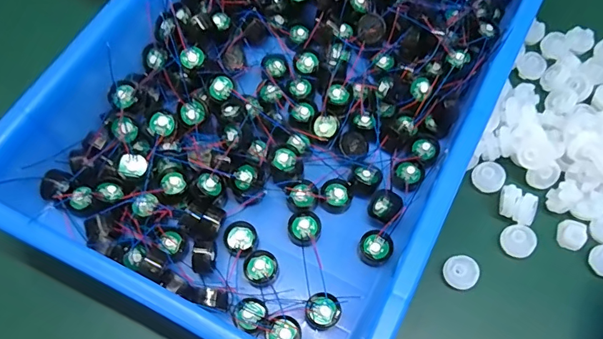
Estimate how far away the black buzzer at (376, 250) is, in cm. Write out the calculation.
Endpoints: (357, 248), (394, 248)
True size ≈ 2.3 cm
Size in pixels = 394 - 357 = 37 px
Focal length ≈ 460 px
Depth = focal length * true size / size in pixels = 460 * 2.3 / 37 = 28.6 cm
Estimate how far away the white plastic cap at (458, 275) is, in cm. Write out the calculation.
Endpoints: (441, 273), (480, 273)
True size ≈ 2.4 cm
Size in pixels = 480 - 441 = 39 px
Depth = focal length * true size / size in pixels = 460 * 2.4 / 39 = 28.3 cm
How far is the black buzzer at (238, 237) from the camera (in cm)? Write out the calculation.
Endpoints: (240, 221), (240, 257)
True size ≈ 2.3 cm
Size in pixels = 257 - 221 = 36 px
Depth = focal length * true size / size in pixels = 460 * 2.3 / 36 = 29.4 cm
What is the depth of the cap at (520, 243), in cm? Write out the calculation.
Endpoints: (499, 241), (537, 241)
True size ≈ 2.5 cm
Size in pixels = 537 - 499 = 38 px
Depth = focal length * true size / size in pixels = 460 * 2.5 / 38 = 30.3 cm
